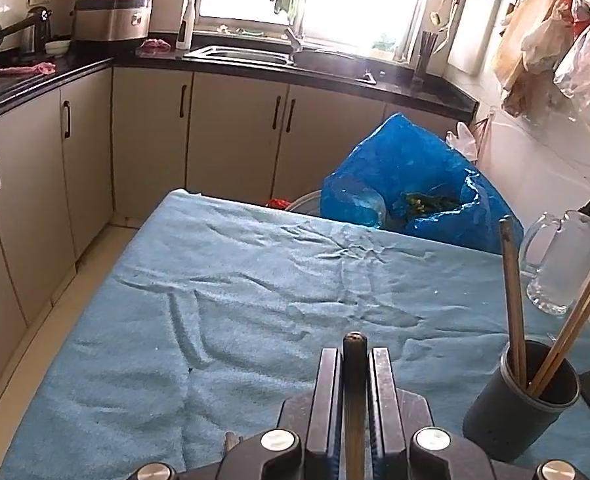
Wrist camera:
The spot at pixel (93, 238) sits 5.2 ft from the camera.
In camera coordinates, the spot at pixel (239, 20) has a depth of 6.2 ft.
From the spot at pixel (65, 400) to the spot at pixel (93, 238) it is 4.8 ft.
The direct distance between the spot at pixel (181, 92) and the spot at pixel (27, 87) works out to 2.1 ft.
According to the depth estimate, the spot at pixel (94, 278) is 4.9 ft from the camera.
